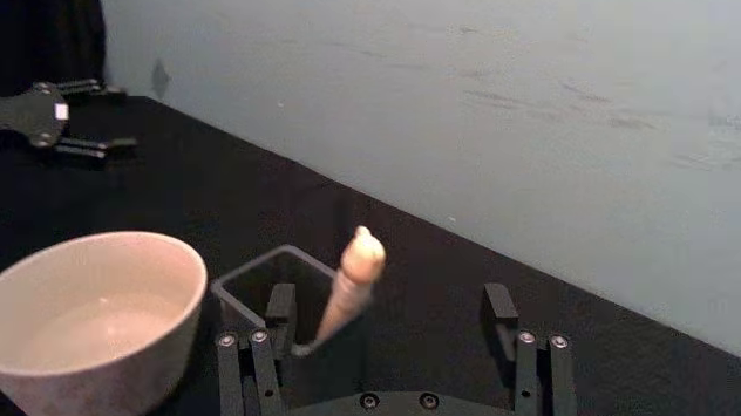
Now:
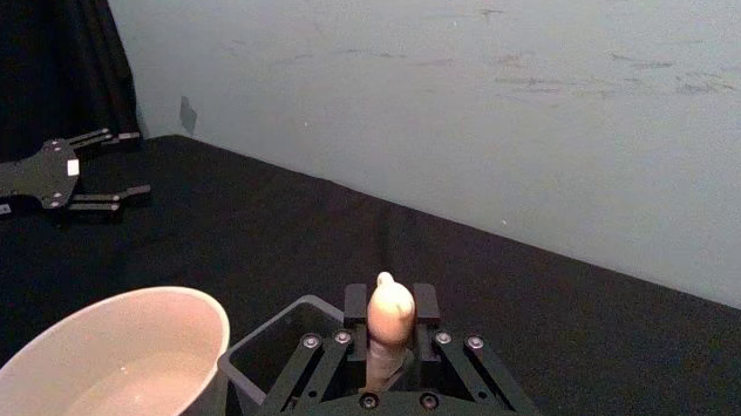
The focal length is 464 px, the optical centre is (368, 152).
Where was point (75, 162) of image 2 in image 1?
[64, 107]
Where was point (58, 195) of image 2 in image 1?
[46, 135]
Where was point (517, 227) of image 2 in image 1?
[463, 224]
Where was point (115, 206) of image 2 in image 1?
[101, 154]
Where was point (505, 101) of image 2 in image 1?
[469, 111]
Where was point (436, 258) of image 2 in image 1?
[389, 242]
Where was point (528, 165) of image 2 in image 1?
[480, 170]
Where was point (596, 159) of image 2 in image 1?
[538, 172]
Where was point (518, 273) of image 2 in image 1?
[459, 263]
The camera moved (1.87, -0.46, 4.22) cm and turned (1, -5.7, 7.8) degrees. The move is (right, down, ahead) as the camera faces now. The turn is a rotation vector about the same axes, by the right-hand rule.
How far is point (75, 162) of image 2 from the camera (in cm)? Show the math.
Same point in image 1: (64, 107)
Lens distortion: small
Without the rotation = (64, 107) rotated by (-1, 5.7, -7.8) degrees = (124, 154)
Shift in x = 124 − 75 = 49 px
Pixels from centre = 124 − 368 = -244 px
Depth = (focal length × move right − pixels from centre × move ahead) ÷ shift = (464 × 1.87 − (-244) × 4.22) ÷ 49 = (867.68 − (-1029.68)) ÷ 49 = 1897.36 ÷ 49 = 38.7 cm
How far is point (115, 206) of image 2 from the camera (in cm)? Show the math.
Same point in image 1: (101, 154)
Lens distortion: small
Without the rotation = (101, 154) rotated by (-1, 5.7, -7.8) degrees = (162, 193)
Shift in x = 162 − 115 = 47 px
Pixels from centre = 162 − 368 = -206 px
Depth = (focal length × move right − pixels from centre × move ahead) ÷ shift = (464 × 1.87 − (-206) × 4.22) ÷ 47 = (867.68 − (-869.32)) ÷ 47 = 1737 ÷ 47 = 37.0 cm
